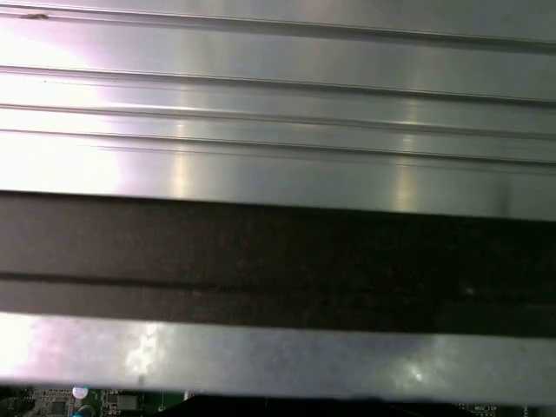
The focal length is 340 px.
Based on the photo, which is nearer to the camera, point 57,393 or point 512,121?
point 57,393

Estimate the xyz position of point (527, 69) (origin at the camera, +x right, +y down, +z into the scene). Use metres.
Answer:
(0.159, -0.091, 0.217)

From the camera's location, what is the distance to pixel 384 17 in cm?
21.5

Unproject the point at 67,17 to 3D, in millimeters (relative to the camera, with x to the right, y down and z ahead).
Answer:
(-132, -122, 212)

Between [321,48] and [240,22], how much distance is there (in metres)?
0.054

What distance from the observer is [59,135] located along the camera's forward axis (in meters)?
0.211

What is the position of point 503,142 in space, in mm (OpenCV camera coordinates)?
(143, -45, 215)

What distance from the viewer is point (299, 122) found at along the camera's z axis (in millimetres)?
215

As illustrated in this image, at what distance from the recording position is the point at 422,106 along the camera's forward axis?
0.709 ft

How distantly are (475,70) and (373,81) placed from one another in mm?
66

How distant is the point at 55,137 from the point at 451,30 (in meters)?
0.258

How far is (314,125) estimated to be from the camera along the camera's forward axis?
0.215 m

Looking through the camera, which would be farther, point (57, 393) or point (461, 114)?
point (461, 114)

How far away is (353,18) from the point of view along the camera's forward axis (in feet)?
0.702

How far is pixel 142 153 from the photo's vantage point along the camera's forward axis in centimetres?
21.3

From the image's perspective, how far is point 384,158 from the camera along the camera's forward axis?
21.6 centimetres

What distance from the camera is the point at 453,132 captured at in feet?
0.706

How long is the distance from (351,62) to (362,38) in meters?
0.017

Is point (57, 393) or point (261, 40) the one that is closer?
point (57, 393)

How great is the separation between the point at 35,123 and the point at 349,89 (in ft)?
0.645

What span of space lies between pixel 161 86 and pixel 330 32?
0.112m
